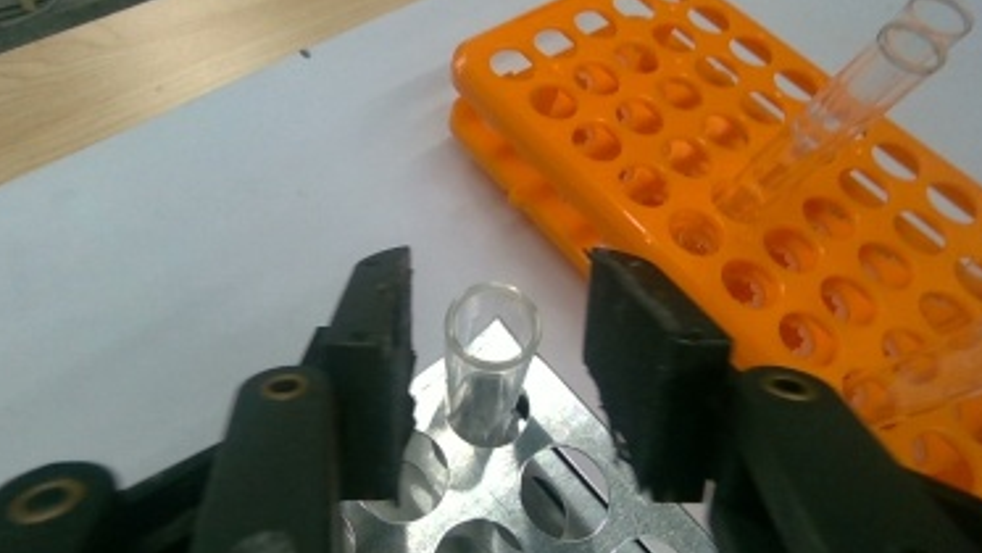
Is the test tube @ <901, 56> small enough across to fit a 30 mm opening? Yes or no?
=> Yes.
